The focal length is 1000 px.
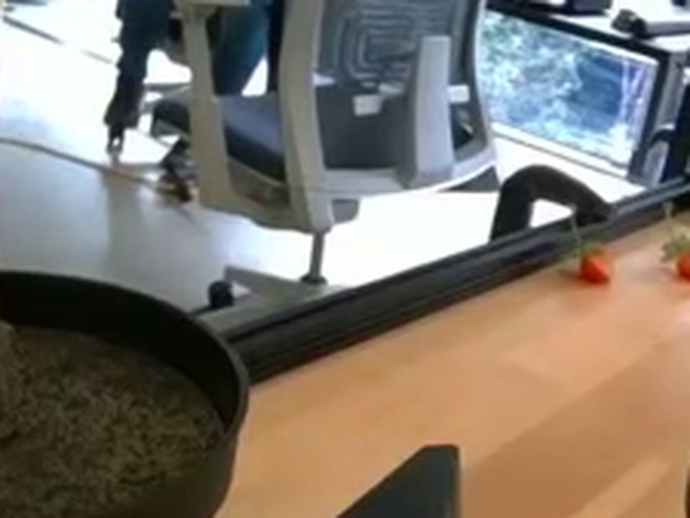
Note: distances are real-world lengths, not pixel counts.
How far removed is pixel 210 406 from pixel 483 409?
0.707 ft

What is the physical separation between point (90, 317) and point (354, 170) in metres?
1.539

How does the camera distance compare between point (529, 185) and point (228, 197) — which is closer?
point (529, 185)

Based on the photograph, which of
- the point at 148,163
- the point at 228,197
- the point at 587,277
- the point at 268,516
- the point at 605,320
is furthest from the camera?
the point at 148,163

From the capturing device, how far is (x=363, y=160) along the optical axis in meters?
1.840

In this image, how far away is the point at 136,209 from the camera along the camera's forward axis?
2.958 metres

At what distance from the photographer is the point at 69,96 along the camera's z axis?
12.374 ft

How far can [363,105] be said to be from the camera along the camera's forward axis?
178.5 cm

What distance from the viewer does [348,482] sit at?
399mm

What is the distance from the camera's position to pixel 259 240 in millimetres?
2864

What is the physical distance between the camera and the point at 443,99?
1889mm

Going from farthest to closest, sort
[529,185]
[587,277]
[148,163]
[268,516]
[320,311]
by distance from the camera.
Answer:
1. [148,163]
2. [529,185]
3. [587,277]
4. [320,311]
5. [268,516]

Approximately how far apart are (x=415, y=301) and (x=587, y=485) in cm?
16.6

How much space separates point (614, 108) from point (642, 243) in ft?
9.206

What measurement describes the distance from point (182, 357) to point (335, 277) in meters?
1.980

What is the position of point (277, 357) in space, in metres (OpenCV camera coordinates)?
(-0.030, 0.046, 0.471)

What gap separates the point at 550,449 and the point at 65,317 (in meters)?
0.228

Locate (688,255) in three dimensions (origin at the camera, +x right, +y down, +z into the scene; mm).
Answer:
(234, -2, 654)

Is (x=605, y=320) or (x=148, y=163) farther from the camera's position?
(x=148, y=163)

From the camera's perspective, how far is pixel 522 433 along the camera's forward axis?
449 mm

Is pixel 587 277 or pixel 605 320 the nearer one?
pixel 605 320

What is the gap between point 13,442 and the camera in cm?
25.5

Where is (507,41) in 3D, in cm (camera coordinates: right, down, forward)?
(58.4, -76.9, 353.0)
